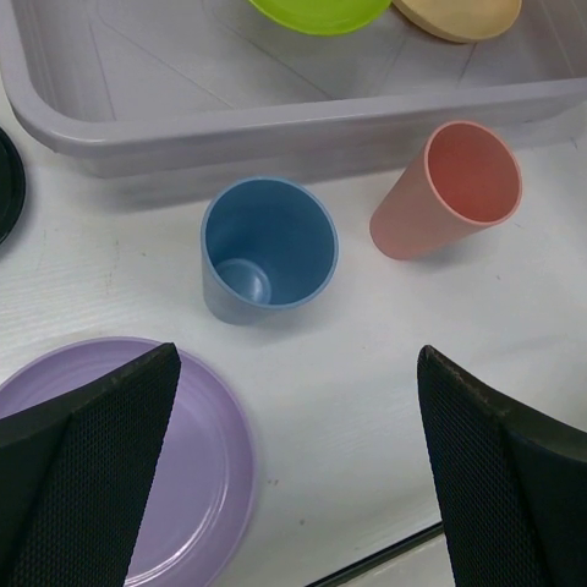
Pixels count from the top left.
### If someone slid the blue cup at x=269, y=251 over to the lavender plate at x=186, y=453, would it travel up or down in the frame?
Down

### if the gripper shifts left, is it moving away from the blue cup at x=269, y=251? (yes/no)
No

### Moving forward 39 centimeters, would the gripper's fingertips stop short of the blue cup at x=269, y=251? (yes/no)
No

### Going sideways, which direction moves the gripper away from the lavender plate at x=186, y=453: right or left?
Right

